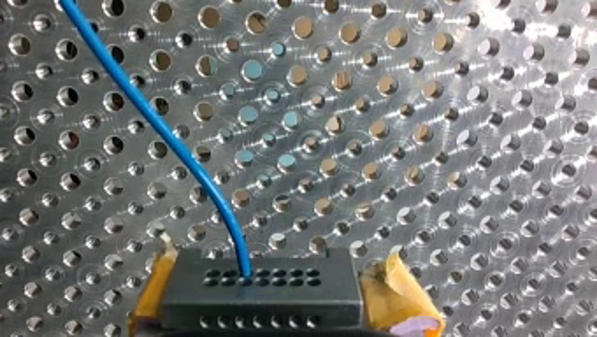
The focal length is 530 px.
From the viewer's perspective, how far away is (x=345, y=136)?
0.244 m

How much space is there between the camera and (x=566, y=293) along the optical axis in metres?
0.273

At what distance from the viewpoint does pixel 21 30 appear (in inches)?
8.82

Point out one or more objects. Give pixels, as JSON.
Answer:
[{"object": "dark grey connector", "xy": [260, 292]}, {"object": "blue cable", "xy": [167, 137]}]

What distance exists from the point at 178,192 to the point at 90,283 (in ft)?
0.223

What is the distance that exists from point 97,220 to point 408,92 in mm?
157

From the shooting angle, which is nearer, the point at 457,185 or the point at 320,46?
the point at 320,46

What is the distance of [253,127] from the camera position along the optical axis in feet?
0.790

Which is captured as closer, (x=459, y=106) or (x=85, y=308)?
(x=459, y=106)

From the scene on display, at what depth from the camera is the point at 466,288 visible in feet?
0.885

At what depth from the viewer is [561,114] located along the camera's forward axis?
0.805 ft

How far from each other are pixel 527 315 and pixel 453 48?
0.470ft

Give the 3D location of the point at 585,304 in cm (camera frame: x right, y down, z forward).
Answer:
(14.7, 7.0, 27.7)

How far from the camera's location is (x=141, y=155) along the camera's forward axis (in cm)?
24.2

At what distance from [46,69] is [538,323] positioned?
0.270m

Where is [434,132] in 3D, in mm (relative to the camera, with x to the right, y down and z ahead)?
(62, -16, 245)

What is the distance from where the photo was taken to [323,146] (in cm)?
24.5
